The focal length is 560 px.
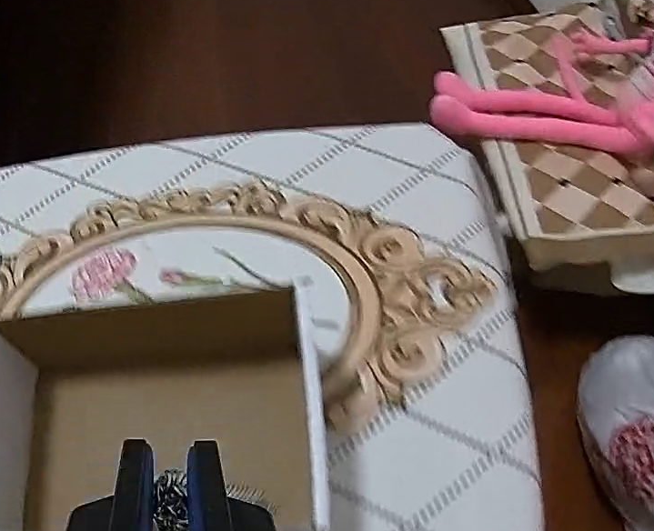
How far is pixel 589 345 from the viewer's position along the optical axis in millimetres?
817

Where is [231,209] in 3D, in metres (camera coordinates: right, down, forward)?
(-0.067, -0.040, 0.395)

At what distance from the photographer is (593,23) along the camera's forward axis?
0.810 metres

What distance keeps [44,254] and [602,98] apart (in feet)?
2.676

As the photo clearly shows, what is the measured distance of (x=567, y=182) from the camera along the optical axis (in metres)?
0.711

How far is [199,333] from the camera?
1.020 feet

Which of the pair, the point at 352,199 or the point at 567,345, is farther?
the point at 567,345

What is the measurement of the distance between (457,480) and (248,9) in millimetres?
1299

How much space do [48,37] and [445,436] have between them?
1466 mm

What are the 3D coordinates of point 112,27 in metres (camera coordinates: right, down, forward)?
(-0.523, -0.639, 1.304)

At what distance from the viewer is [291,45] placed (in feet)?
4.011

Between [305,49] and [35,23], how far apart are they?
81.1 cm

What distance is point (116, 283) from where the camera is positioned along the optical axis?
1.192ft

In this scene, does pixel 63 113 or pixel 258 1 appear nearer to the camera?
pixel 63 113

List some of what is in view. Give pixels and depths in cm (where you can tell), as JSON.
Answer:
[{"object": "silver chain bracelet", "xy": [170, 505]}, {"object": "pink plush toy", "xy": [582, 115], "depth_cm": 75.1}]

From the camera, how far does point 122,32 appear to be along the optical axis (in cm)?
129.2

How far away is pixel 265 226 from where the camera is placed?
0.387 meters

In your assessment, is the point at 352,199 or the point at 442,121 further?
the point at 442,121
